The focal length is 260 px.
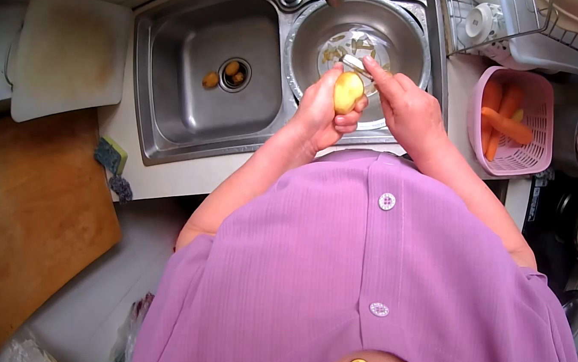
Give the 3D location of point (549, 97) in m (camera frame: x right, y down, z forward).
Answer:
(0.576, -0.218, 0.353)

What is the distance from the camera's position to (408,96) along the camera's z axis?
0.28m

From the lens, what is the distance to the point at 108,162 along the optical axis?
599 millimetres

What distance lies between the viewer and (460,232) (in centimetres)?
17.0

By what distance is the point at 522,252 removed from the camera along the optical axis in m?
0.24

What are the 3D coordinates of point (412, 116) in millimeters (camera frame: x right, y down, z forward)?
(142, -79, 281)

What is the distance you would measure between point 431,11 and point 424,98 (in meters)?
0.37

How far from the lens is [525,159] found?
444mm

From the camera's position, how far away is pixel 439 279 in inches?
6.61

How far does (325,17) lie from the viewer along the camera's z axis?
51.3cm

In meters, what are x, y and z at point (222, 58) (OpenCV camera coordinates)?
(-0.214, -0.373, 0.728)

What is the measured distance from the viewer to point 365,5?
49.1 cm

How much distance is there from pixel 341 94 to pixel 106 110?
2.142 ft

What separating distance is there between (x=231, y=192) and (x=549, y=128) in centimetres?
68.6

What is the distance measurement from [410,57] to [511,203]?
48.0 cm

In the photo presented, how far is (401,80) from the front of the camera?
29.0cm

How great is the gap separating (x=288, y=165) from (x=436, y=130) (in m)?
0.20

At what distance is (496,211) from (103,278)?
104.5cm
